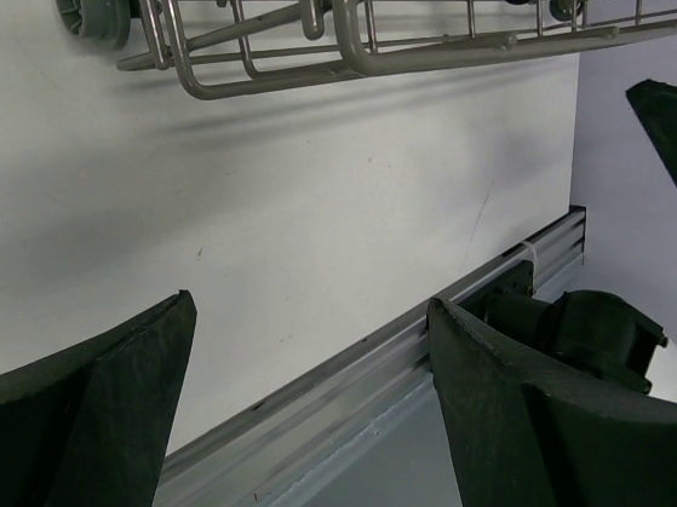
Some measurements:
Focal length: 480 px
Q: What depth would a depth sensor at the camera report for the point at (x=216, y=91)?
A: Approximately 5.6 inches.
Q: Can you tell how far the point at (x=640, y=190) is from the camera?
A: Approximately 24.7 inches.
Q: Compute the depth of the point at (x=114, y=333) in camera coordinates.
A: Approximately 4.3 inches.
